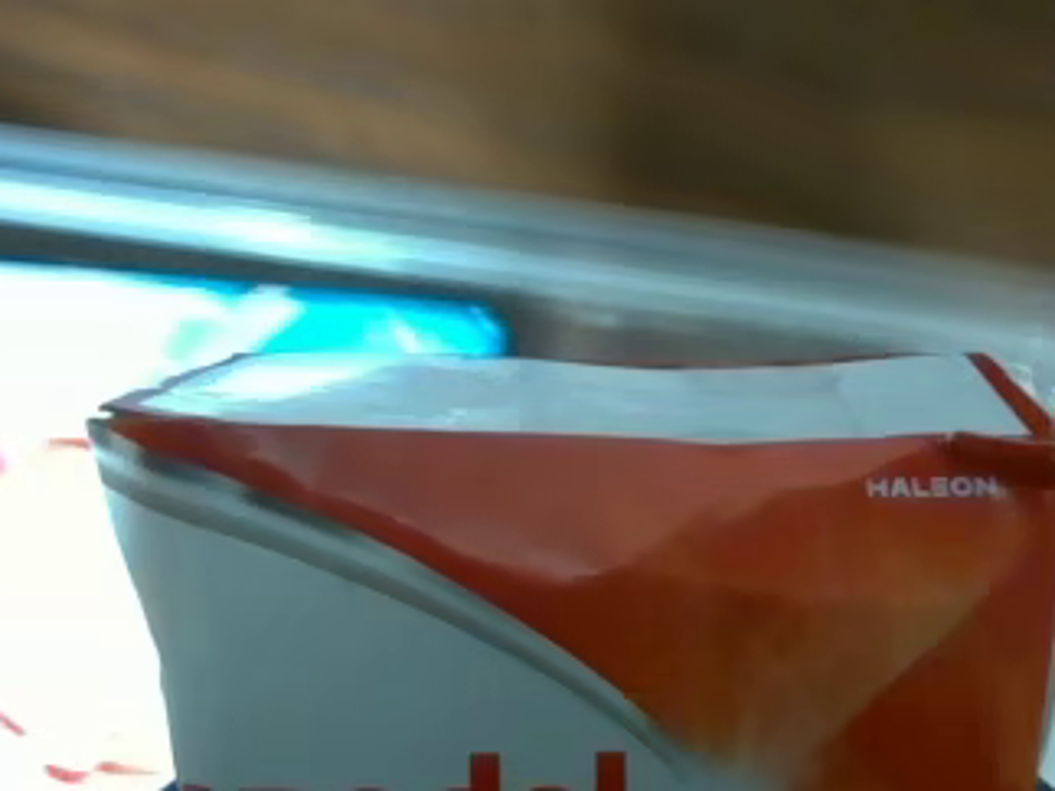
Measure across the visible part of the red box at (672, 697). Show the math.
Real span ≈ 6.0 cm
Opposite edges: (168, 697), (1046, 697)
Span in pixels = 1046 − 168 = 878 px
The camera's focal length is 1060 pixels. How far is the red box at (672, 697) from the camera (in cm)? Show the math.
Depth = focal length × real span ÷ span in pixels = 1060 × 6.0 ÷ 878 = 7.2 cm
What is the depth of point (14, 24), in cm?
19.2
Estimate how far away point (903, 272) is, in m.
0.205
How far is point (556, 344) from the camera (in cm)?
20.5
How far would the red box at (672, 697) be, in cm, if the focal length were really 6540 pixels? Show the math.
Depth = focal length × real span ÷ span in pixels = 6540 × 6.0 ÷ 878 = 44.7 cm
